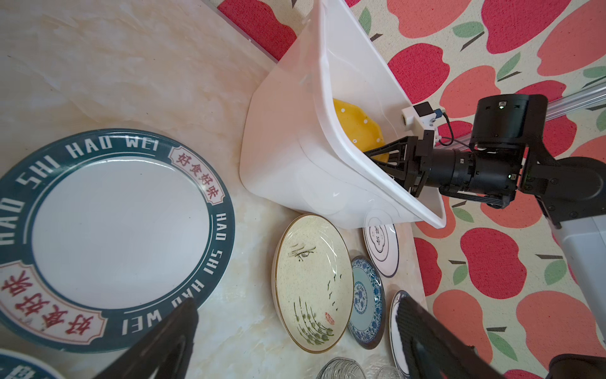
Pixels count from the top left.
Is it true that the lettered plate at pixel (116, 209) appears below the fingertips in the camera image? No.
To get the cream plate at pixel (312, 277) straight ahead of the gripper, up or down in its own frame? Down.
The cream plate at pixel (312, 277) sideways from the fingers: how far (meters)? 0.022 meters to the right.
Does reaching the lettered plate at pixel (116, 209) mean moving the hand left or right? Left.
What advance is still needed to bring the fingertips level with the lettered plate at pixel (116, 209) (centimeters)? 10.3 centimeters.
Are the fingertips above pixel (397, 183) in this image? No.
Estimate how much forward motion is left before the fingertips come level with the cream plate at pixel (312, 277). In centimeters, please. 18.0 centimeters.
